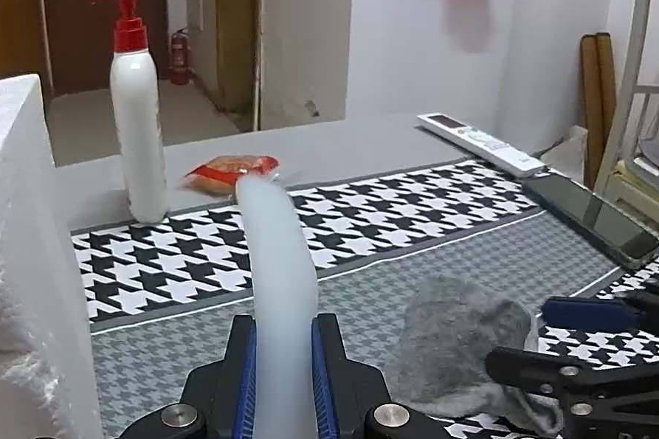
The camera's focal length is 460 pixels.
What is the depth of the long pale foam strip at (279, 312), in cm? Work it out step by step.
Physical size ~ 1.8 cm
Edges: (253, 314), (318, 310)
Apparent size = sqrt((318 - 253)**2 + (314 - 310)**2) = 65 px
Distance = focal length * physical size / apparent size = 460 * 1.8 / 65 = 12.7 cm
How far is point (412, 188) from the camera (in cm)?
45.2
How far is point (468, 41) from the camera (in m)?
1.536
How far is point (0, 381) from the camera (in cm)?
11.4
